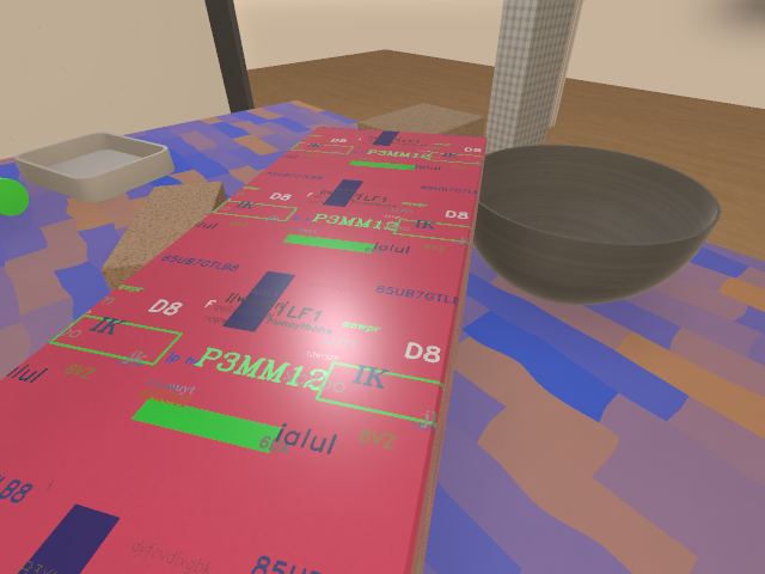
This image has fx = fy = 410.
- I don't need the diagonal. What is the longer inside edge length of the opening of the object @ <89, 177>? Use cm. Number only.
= 12.7
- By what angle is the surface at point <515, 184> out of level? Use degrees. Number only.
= 71
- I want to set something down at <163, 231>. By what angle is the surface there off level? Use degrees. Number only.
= 0
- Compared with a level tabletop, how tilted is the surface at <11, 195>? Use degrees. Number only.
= 90
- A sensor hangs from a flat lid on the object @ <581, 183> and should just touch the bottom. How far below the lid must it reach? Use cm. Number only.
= 6.2
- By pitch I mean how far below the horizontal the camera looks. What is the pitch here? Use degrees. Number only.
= 38
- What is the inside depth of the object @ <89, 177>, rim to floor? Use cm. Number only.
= 2.0
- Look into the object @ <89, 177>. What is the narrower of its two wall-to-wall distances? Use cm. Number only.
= 9.2
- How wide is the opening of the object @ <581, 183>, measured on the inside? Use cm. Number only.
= 13.8
